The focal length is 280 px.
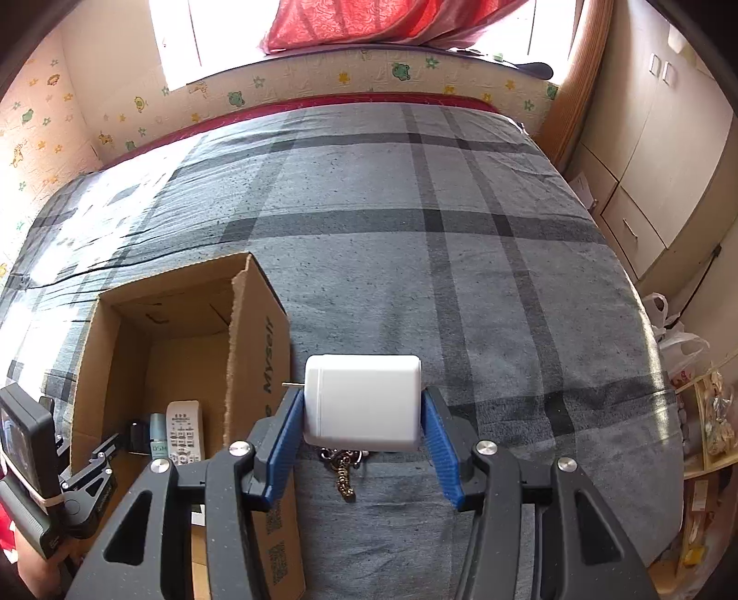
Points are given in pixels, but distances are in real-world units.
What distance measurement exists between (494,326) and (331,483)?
24.4cm

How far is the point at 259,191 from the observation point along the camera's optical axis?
0.47 metres

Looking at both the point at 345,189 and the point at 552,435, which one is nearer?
the point at 552,435

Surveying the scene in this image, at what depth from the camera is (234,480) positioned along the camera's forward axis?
0.06 meters

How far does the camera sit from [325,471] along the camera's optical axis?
0.24 m

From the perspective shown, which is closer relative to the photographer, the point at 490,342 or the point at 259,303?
the point at 259,303

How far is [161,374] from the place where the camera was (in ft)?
0.95

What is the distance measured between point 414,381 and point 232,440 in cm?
11.6

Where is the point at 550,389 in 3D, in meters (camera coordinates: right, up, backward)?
(0.206, -0.077, -0.260)

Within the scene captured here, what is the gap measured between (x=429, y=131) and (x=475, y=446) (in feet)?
2.33

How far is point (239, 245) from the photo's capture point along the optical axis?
1.299 feet

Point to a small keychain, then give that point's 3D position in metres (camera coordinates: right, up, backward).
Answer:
(342, 471), at (-0.020, -0.142, -0.239)

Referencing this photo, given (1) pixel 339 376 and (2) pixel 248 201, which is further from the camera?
(2) pixel 248 201

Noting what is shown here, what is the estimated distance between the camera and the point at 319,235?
39.7 centimetres

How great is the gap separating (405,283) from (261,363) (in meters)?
0.20

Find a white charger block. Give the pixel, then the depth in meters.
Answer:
[362, 400], 0.112 meters

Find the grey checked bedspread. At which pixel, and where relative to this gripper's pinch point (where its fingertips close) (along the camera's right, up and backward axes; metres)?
[461, 259], offset (0.132, 0.119, -0.234)

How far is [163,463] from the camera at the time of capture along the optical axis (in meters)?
0.06

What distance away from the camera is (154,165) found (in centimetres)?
60.9

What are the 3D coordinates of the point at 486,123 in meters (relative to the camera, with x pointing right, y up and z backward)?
(0.339, 0.544, -0.595)
